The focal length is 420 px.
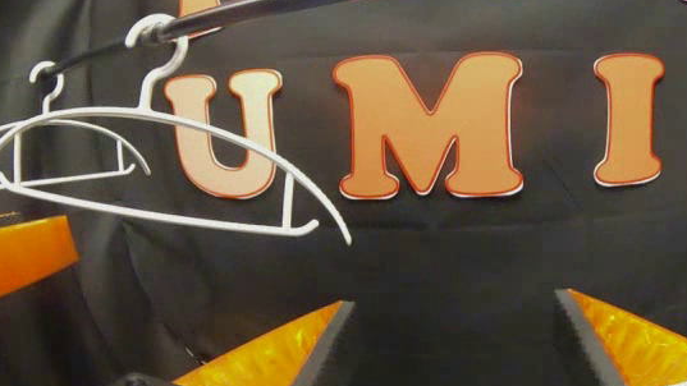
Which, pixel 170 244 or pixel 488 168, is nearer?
pixel 488 168

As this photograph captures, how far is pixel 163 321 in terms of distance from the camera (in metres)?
1.080

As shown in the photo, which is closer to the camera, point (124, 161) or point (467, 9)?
point (467, 9)

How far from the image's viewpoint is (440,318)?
2.902ft

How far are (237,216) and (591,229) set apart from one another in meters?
0.782

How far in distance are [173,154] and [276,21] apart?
1.417ft

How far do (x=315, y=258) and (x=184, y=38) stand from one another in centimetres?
68.5

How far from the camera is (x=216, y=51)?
2.777ft

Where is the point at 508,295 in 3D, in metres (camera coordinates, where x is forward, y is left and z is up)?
(0.828, -0.346, -0.269)

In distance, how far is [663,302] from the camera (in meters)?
0.732

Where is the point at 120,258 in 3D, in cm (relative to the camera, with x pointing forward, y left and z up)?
(104.2, 64.7, -23.5)

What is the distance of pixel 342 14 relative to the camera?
767 mm

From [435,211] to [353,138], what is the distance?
234mm

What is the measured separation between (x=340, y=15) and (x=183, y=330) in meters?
1.029

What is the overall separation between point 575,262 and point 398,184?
0.427 m

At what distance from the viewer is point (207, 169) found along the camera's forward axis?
2.999 feet

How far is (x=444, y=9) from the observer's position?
720 millimetres

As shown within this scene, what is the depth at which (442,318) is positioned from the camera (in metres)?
0.884

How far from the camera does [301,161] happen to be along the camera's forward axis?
2.801 ft

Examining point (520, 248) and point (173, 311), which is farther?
point (173, 311)

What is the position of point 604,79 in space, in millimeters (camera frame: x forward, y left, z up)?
(663, -513, 246)
